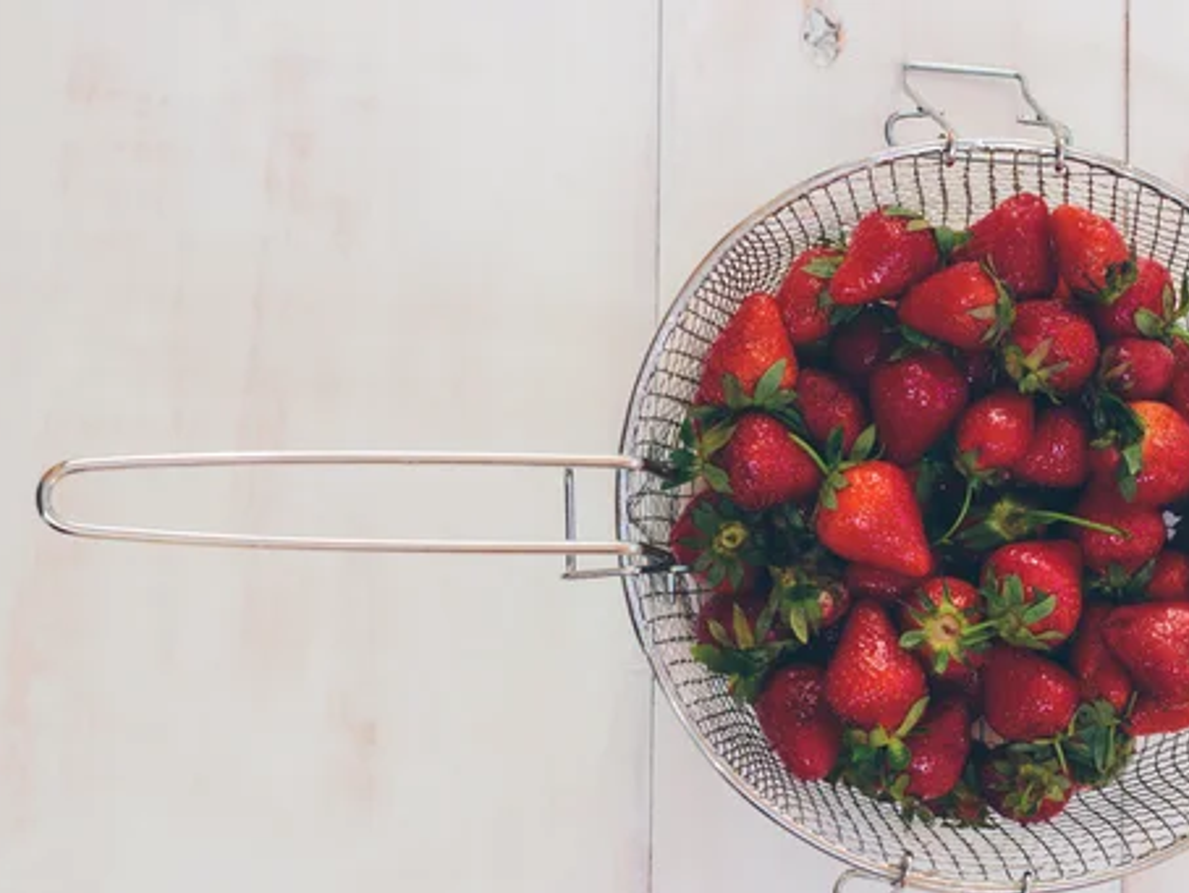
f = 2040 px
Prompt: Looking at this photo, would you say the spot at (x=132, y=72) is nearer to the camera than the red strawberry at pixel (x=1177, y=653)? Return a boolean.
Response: false

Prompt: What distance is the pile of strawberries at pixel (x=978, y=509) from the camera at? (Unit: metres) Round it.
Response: 0.59 metres

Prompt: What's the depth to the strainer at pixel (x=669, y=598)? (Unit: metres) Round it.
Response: 0.63 metres

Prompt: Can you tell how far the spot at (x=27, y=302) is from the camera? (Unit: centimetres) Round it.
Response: 67 centimetres

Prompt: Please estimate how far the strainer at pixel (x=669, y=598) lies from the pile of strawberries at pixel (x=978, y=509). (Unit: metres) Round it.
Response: 0.10 metres

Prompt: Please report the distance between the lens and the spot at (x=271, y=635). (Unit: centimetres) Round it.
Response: 67 centimetres

